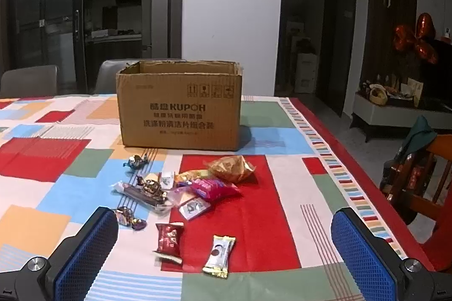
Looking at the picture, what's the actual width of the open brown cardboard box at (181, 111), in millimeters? About 232 mm, judging by the image.
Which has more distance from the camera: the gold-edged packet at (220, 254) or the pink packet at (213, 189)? The pink packet sits farther back.
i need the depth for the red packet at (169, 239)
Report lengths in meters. It's 0.270 m away.
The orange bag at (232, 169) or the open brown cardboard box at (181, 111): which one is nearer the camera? The orange bag.
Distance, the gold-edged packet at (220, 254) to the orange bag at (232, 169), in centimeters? About 15.0 cm.
